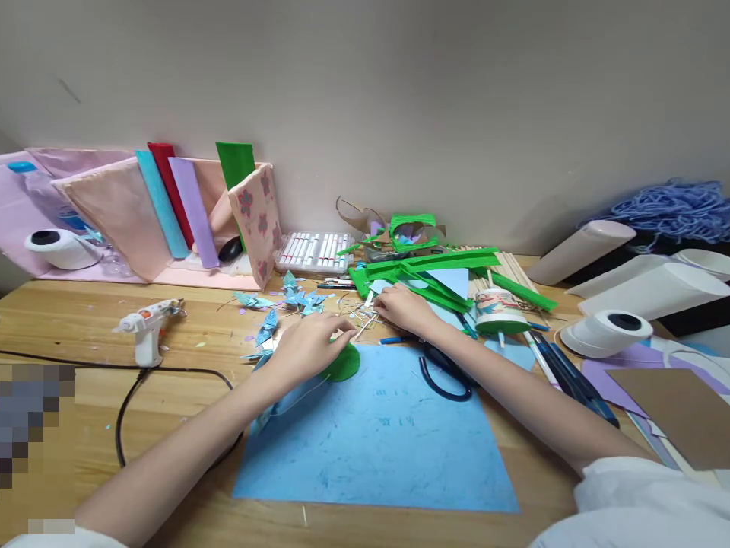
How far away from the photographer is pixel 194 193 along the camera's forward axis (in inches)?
14.92

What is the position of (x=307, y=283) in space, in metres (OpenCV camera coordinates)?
(-0.120, 0.025, 0.479)

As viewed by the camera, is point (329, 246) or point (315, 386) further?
point (329, 246)

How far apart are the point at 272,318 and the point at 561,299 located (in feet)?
1.91

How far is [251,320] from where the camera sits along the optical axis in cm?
40.0

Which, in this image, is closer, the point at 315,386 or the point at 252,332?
the point at 315,386

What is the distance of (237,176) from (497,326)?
0.51 m

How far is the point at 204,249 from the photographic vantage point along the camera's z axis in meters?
0.42

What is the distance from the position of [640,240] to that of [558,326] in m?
0.21

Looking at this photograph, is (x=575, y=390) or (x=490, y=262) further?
(x=490, y=262)

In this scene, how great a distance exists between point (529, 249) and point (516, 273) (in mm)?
102

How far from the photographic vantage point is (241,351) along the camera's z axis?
1.176ft

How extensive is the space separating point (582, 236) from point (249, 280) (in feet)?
1.98

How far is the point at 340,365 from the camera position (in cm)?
35.8

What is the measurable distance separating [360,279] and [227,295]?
0.841ft

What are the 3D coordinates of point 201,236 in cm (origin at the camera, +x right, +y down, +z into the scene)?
(-30.6, -9.1, 40.8)

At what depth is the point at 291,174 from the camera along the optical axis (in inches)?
16.68

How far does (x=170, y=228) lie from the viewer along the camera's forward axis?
418mm

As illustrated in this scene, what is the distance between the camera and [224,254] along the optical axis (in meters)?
0.46

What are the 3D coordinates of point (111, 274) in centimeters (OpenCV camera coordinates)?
(-51.5, 0.2, 42.4)

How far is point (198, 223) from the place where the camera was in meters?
0.40
